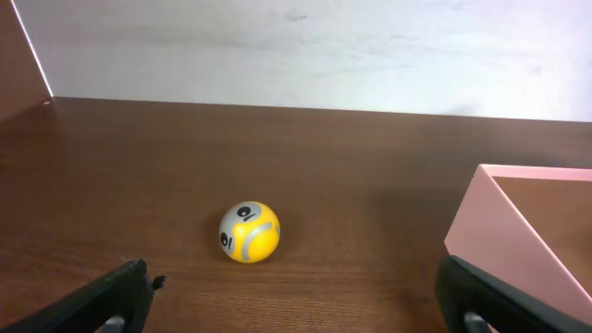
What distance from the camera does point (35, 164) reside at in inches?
16.86

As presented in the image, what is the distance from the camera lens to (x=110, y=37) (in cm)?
57.1

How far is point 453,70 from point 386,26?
0.157 meters

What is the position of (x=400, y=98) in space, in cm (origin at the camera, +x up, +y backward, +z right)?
(13.7, -59.8, 20.6)

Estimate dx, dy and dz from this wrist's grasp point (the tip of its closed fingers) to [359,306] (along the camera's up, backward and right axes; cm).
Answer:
(-8.9, -16.8, 5.5)

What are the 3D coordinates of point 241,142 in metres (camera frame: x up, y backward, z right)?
(0.040, -0.494, -0.092)

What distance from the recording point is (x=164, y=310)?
255 millimetres

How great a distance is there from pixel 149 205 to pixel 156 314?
148 millimetres

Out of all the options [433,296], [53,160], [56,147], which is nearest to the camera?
[433,296]

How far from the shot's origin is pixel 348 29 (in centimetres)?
53.6

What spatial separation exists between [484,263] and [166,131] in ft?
1.612

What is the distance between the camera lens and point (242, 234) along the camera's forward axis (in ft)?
0.890

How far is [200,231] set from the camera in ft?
1.084

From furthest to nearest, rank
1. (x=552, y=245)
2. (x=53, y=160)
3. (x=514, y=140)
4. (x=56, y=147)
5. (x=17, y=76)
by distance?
(x=17, y=76) → (x=514, y=140) → (x=56, y=147) → (x=53, y=160) → (x=552, y=245)

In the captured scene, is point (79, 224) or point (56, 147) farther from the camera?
point (56, 147)

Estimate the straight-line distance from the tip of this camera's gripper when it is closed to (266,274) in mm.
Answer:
207

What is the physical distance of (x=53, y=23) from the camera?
566 millimetres

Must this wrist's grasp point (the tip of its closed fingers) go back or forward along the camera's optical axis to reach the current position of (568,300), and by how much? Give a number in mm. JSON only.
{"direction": "forward", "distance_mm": 78}

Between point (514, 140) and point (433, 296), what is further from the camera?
point (514, 140)

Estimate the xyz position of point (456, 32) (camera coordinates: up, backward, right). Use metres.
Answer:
(0.239, -0.529, 0.282)

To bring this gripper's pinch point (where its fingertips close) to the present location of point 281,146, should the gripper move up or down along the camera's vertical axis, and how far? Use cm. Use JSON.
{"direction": "up", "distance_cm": 6.7}

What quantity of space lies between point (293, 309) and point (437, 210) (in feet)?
0.719

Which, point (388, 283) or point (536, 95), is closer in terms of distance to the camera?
point (388, 283)

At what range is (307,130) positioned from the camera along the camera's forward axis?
53.4cm

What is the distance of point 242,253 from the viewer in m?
0.277

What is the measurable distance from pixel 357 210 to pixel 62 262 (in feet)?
1.036
